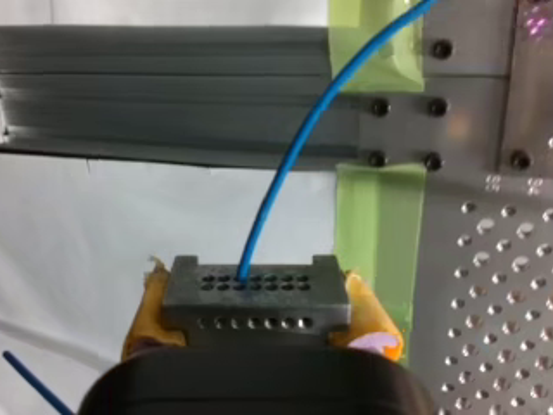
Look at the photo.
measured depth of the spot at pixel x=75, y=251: 16 inches.
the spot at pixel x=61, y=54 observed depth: 14 inches.
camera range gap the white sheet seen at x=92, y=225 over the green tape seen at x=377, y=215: 3 inches.
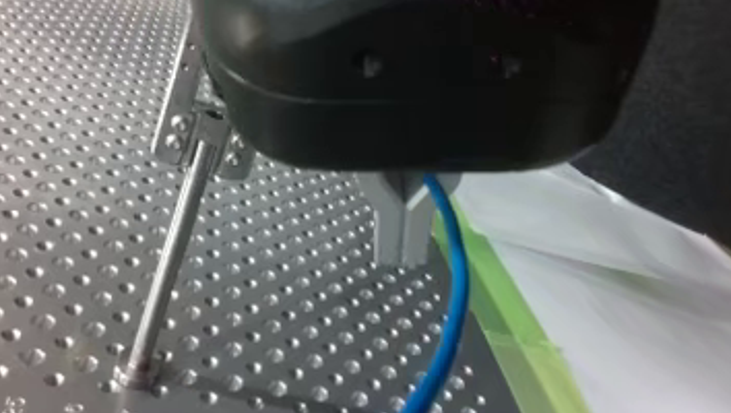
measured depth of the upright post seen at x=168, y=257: 9 inches.
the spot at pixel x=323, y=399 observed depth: 11 inches.
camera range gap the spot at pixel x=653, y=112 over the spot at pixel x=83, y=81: 12 inches.
